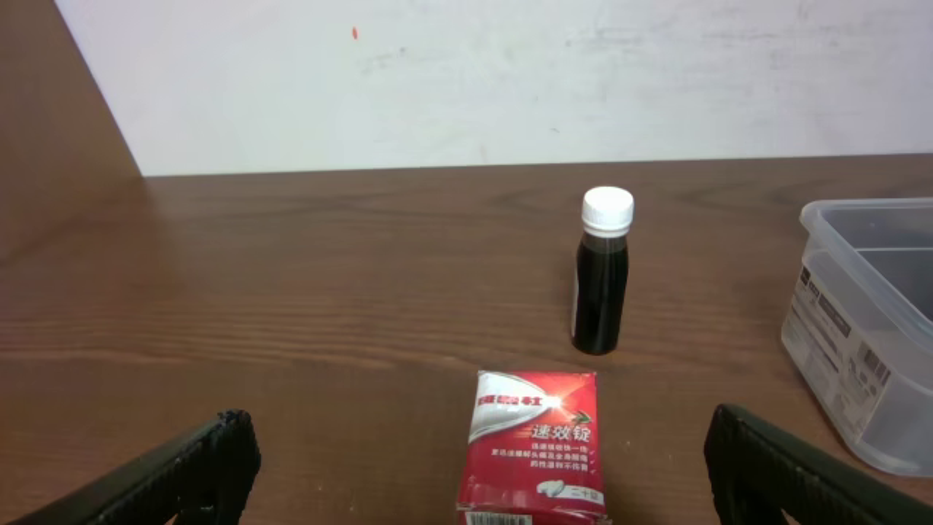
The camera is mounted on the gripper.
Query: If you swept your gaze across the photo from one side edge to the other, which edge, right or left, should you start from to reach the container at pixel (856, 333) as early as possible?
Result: right
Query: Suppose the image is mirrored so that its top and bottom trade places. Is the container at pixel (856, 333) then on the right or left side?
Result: right
